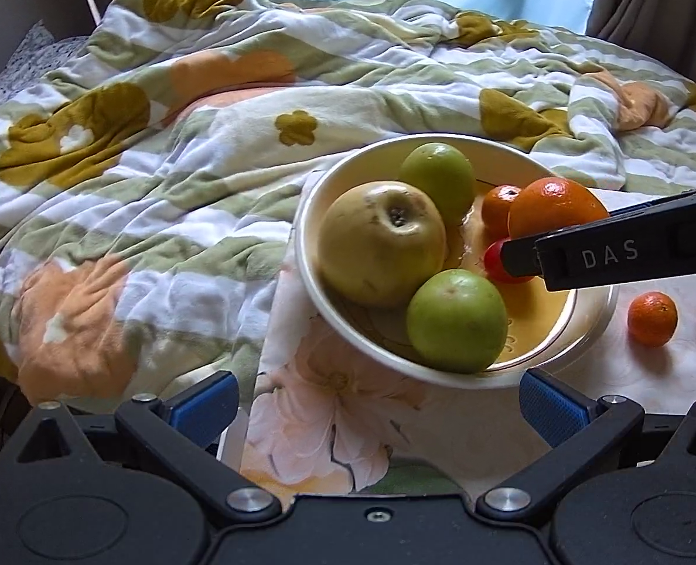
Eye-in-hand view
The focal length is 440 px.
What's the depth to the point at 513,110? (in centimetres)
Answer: About 63cm.
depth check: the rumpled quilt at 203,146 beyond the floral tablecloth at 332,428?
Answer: Yes.
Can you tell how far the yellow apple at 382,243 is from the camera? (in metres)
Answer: About 0.21m.
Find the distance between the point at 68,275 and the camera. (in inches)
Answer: About 20in.
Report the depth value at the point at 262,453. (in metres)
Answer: About 0.20m.
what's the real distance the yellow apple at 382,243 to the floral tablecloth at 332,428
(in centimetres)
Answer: About 10cm.
